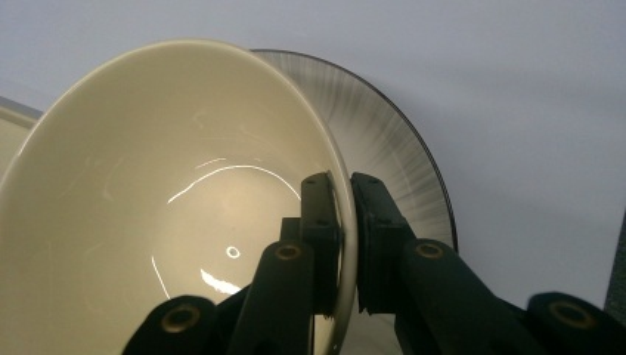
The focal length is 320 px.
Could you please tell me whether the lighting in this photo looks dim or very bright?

Fairly dim

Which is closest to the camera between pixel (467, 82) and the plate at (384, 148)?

Of pixel (467, 82) and the plate at (384, 148), nearest the camera position is the plate at (384, 148).

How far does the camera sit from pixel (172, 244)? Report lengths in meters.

The z-distance from the camera to pixel (172, 244) is 0.174 m.

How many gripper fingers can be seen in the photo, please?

Two fingers

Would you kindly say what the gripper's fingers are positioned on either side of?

The gripper's fingers are on either side of the rim of the cream bowl.

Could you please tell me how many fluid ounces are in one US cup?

8 fluid ounces

